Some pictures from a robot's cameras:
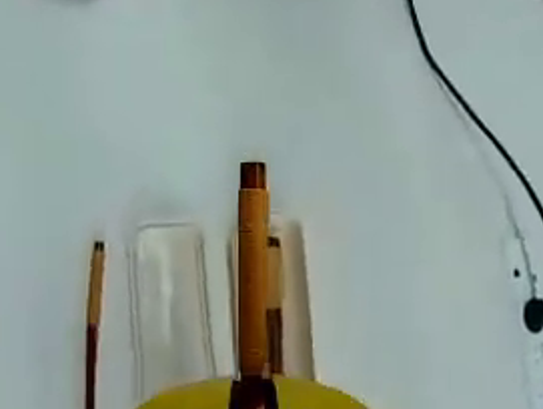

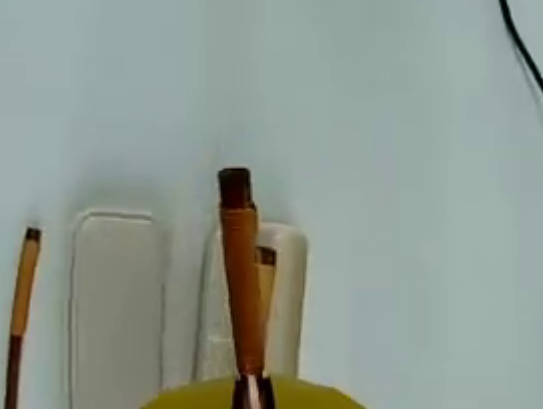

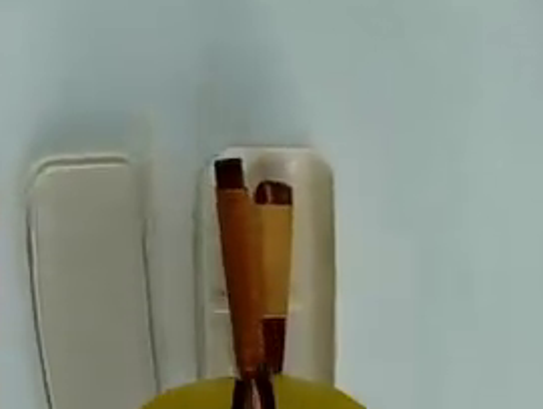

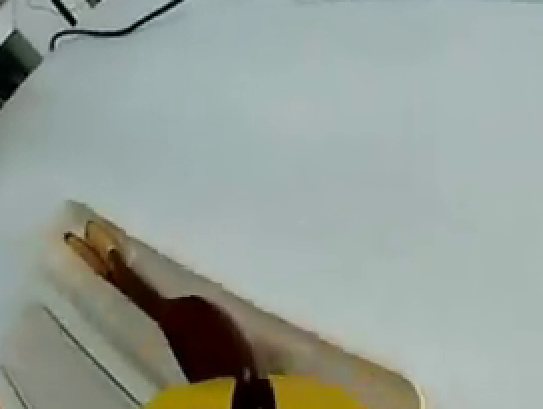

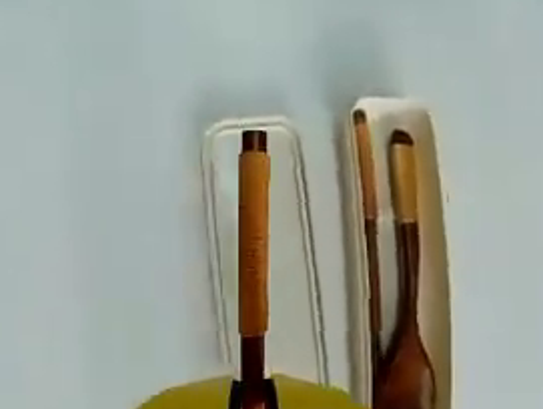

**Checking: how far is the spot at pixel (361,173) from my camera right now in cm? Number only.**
23.1

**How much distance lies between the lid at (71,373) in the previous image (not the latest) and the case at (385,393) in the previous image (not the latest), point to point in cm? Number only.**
17.0

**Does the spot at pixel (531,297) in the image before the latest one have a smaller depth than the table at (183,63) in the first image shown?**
yep

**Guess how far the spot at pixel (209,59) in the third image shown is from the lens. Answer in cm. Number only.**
17.9

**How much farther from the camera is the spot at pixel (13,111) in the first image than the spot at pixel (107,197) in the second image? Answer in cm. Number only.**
8.2

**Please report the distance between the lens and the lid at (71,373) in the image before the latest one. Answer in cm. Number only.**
20.6

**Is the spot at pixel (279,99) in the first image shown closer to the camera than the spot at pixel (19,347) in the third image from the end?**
nope

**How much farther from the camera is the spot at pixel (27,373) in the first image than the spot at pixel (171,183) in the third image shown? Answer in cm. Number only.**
7.4

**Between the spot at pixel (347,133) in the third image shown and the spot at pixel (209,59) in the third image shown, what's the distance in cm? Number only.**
7.1

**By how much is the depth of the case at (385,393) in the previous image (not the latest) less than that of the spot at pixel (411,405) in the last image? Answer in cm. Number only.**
7.1

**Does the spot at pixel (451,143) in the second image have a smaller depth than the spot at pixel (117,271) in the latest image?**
nope

